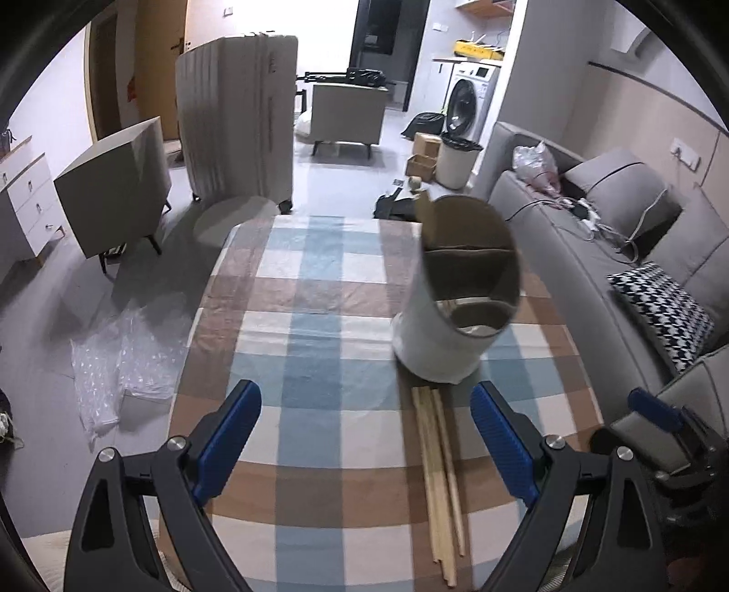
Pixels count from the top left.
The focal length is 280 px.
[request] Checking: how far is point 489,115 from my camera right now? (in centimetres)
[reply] Point 489,115 has a depth from the camera of 124.8 cm.
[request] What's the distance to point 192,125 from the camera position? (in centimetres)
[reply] Looking through the camera, point 192,125 is about 70.6 cm away.
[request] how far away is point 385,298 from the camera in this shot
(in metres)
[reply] In camera coordinates, point 385,298 has a depth of 0.386 m.
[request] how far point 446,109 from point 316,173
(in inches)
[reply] The Euclidean distance from point 446,109 to point 316,173 measures 52.2 in.
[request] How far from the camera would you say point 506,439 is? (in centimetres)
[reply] In camera coordinates, point 506,439 has a depth of 7.6 cm.
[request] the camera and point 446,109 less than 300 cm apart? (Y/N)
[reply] Y
